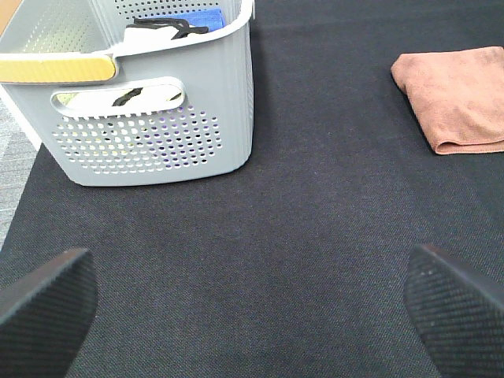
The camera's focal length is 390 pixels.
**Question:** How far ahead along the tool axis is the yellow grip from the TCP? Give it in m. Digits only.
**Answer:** 0.230

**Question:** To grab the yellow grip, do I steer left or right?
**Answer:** left

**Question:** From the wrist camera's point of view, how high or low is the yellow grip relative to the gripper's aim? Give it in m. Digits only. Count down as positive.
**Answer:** -0.039

